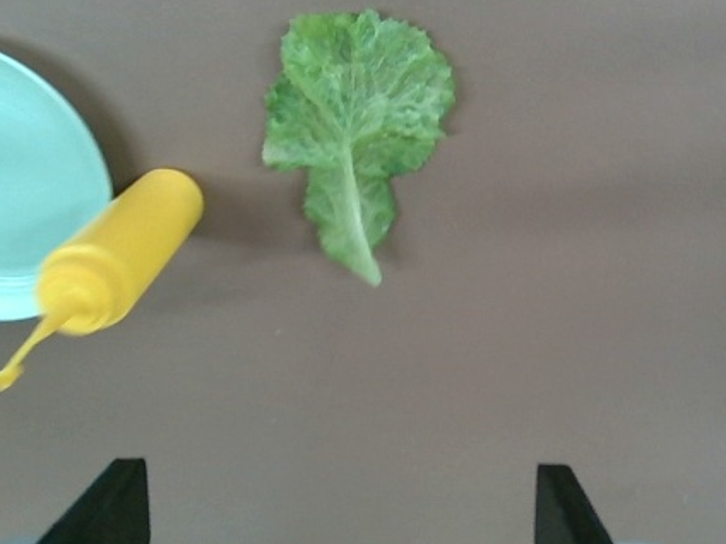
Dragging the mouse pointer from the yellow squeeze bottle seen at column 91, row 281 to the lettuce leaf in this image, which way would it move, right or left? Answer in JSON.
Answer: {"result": "right"}
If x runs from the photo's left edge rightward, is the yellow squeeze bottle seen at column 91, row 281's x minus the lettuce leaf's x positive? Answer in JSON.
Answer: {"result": "no"}
